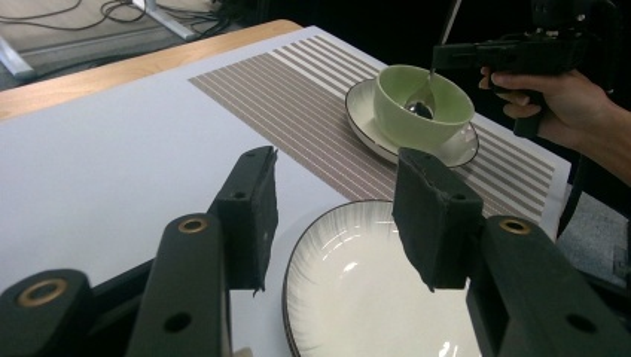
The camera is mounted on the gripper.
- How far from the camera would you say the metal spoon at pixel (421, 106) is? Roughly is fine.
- Approximately 17 inches.
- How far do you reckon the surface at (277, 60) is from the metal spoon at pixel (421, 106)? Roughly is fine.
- Approximately 9 inches.
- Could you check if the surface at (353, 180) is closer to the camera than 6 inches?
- No.
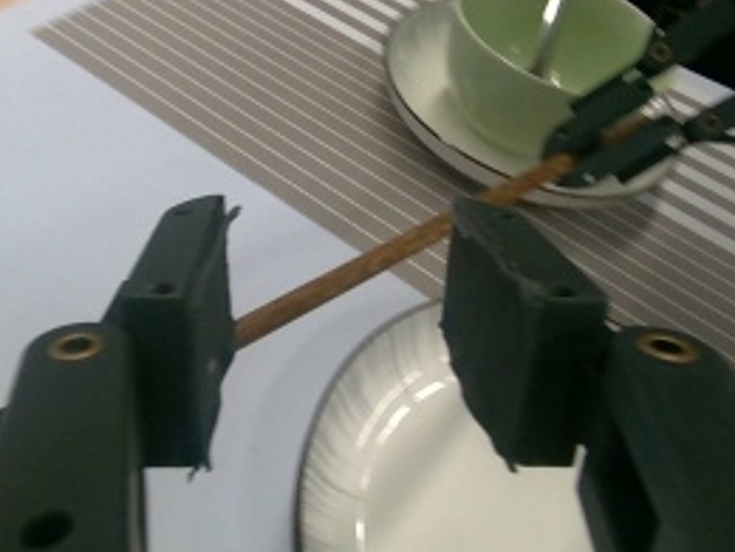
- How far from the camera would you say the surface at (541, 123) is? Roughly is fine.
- Approximately 13 inches.
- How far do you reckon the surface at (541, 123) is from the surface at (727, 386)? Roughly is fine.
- Approximately 11 inches.
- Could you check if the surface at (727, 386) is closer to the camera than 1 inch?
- No.
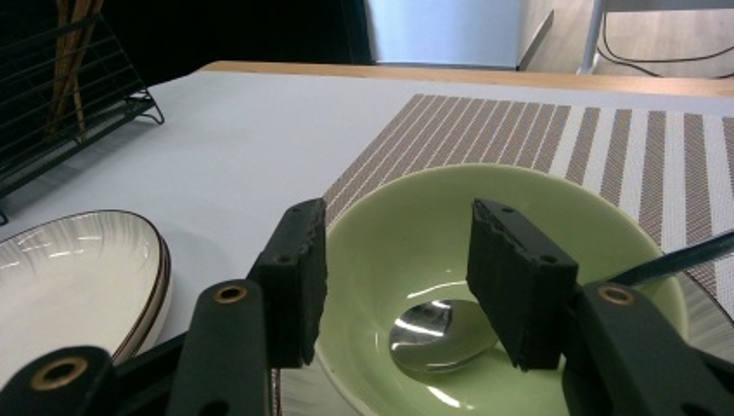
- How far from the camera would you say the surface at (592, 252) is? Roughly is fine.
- Approximately 6 inches.
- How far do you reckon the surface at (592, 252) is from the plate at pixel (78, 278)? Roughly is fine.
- Approximately 12 inches.
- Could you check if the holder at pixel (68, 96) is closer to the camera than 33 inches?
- Yes.
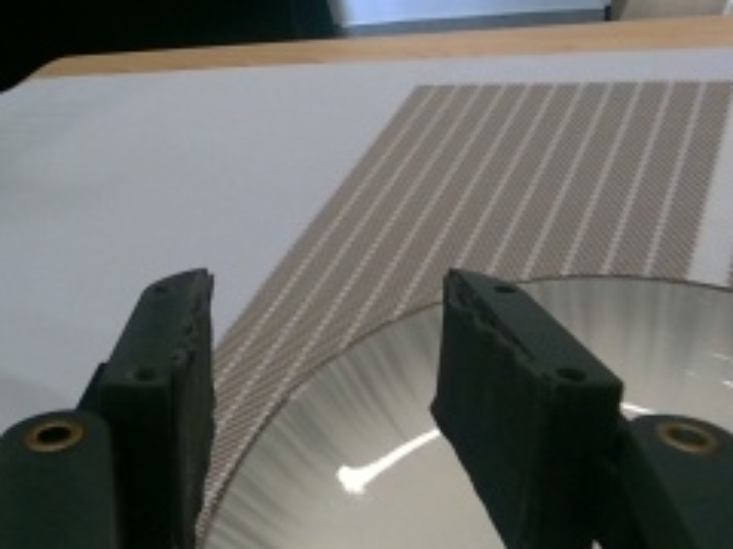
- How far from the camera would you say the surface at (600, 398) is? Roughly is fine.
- Approximately 3 inches.
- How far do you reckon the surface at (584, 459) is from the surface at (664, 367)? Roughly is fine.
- Approximately 5 inches.
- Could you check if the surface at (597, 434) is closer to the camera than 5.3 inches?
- Yes.
